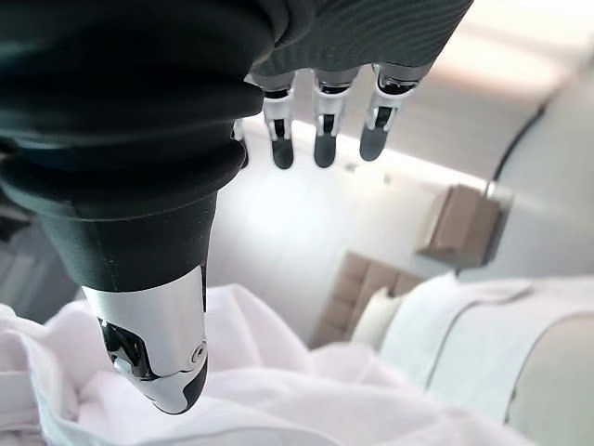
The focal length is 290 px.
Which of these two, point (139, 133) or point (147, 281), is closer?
point (139, 133)

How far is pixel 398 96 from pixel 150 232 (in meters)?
0.136

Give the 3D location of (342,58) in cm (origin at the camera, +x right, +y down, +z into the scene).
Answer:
(1.9, -5.8, 9.6)

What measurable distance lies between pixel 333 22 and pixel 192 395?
138 mm

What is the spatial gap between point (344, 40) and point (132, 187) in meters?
0.073

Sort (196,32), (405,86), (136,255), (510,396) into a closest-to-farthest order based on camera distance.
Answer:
(196,32), (136,255), (405,86), (510,396)

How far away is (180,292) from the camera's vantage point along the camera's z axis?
9.4cm

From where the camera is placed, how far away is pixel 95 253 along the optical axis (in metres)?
0.078

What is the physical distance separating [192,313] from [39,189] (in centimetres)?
5.7

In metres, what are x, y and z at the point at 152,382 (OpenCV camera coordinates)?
(-0.048, 0.053, 0.107)

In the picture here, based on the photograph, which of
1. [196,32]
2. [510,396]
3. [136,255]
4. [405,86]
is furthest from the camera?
[510,396]

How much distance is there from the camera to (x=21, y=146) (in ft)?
0.196

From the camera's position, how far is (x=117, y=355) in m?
0.102

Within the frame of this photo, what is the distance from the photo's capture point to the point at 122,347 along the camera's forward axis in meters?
0.099

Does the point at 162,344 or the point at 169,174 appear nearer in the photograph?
the point at 169,174

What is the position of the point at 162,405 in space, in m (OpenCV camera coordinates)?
(-0.048, 0.066, 0.116)

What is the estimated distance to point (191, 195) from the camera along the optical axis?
0.072m

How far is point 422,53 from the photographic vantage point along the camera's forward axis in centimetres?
9.8

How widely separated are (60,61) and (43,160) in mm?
22

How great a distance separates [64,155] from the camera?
0.060 metres

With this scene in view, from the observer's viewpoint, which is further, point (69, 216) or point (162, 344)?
point (162, 344)

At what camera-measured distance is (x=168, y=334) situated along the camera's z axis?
9.9cm
